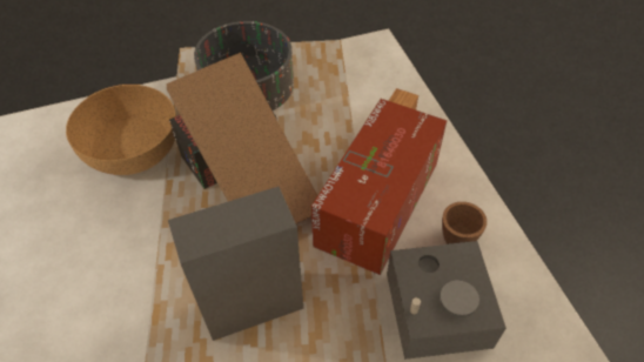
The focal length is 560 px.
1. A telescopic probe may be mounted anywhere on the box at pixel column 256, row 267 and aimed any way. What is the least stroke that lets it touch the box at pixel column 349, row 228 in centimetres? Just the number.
4.7
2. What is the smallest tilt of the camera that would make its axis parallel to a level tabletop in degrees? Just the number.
50
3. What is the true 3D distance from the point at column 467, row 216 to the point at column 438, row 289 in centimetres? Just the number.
14.0
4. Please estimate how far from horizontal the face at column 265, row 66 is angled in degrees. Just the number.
0
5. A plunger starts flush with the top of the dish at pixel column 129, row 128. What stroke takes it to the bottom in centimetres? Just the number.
4.8
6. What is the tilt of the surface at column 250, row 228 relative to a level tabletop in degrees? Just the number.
0
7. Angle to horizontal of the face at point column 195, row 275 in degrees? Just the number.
90
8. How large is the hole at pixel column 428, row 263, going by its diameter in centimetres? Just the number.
2.4
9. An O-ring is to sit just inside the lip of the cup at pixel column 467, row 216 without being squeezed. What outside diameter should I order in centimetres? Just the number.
4.6
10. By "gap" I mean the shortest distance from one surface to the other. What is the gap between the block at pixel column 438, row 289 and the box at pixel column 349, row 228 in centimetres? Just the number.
0.6
